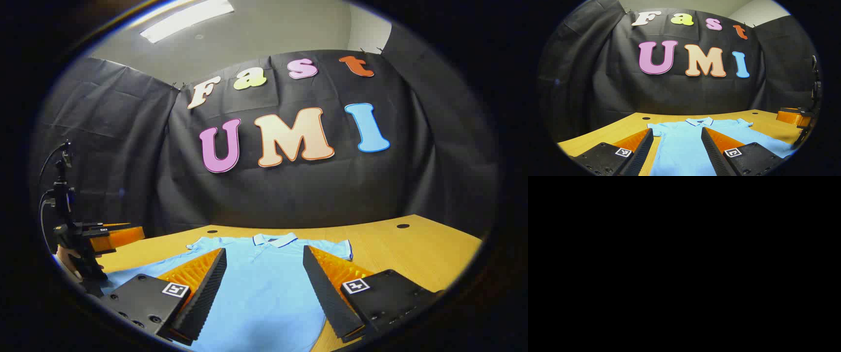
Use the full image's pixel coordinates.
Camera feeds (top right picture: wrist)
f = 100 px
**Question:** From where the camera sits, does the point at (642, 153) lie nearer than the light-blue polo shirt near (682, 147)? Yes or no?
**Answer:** Yes

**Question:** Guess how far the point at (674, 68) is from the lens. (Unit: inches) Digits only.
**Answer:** 27

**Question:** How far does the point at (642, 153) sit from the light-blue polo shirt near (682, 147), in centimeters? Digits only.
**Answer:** 23

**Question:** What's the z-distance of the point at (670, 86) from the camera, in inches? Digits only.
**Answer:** 27

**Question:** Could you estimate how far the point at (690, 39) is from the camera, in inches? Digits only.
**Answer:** 28

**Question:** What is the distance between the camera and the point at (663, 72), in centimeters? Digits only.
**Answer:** 68

